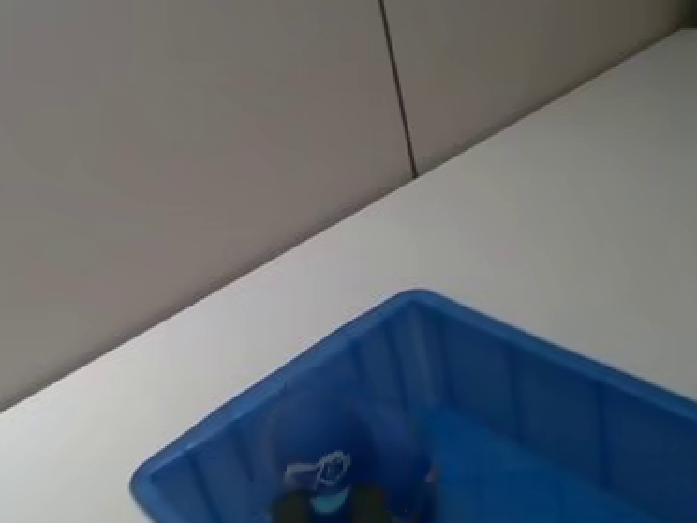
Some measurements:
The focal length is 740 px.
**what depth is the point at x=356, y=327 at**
364 mm.

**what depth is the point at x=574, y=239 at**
525 mm.

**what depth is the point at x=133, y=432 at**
436 mm.

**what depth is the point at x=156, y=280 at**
545 mm.

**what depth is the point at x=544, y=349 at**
328 mm.

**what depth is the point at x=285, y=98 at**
577 mm.

